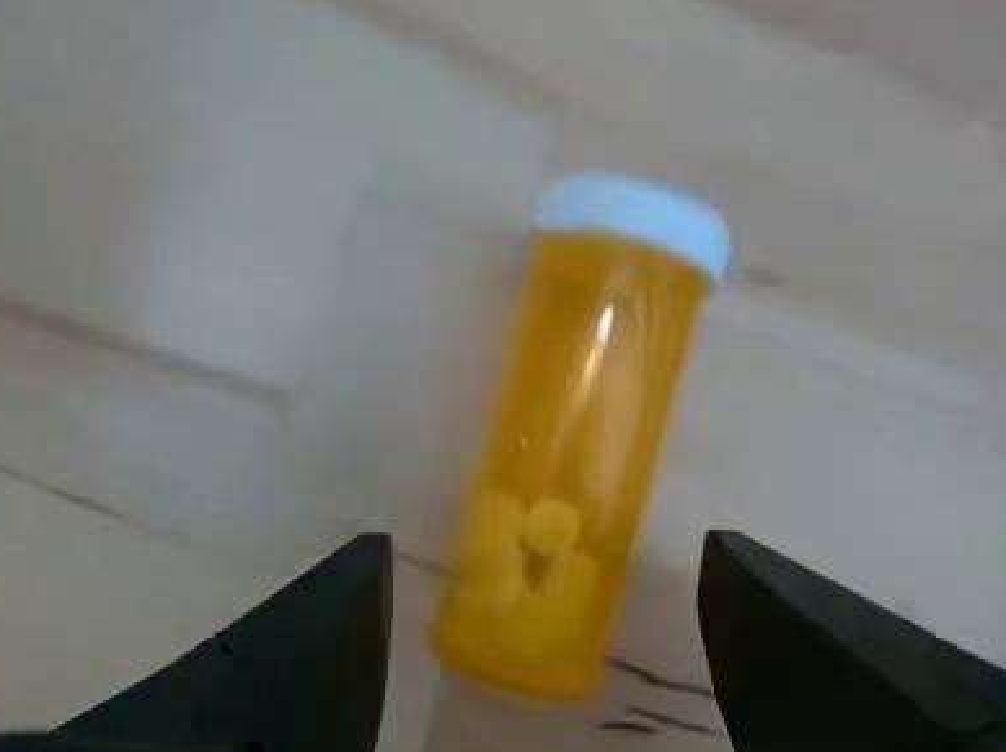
Set the gripper width for the orange bottle: how wide is it? Use cm. Round it. Say it as you would aloud.
Answer: Two centimetres.
So how long's the orange bottle? Use cm. Round it. Say it as you would aloud.
Answer: Seven centimetres.
The orange bottle — depth? Use cm. Round it. Say it as you would aloud.
Answer: Eleven centimetres.
